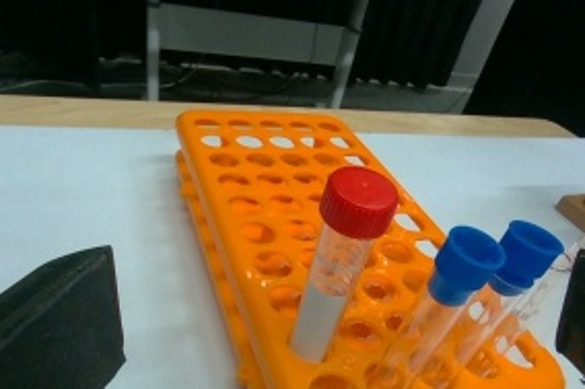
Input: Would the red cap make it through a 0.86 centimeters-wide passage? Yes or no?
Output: No
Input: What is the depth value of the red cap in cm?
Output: Roughly 11.9 centimeters
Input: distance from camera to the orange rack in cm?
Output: Roughly 27.6 centimeters
